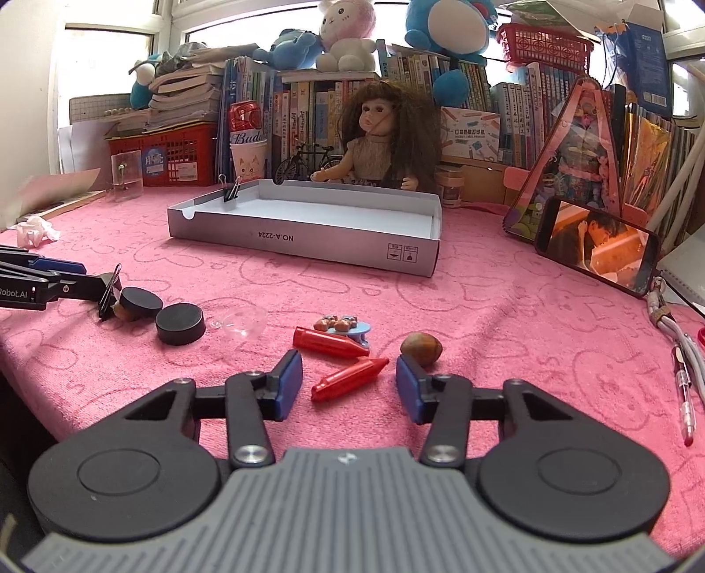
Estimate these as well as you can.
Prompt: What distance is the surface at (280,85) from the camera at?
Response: 24.3 inches.

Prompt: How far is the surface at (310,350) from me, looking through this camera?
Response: 7.5 inches.

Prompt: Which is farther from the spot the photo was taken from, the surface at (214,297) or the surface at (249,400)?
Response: The surface at (214,297).

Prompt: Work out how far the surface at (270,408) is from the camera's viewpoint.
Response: 3.7 inches.

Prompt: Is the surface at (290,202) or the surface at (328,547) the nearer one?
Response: The surface at (328,547).

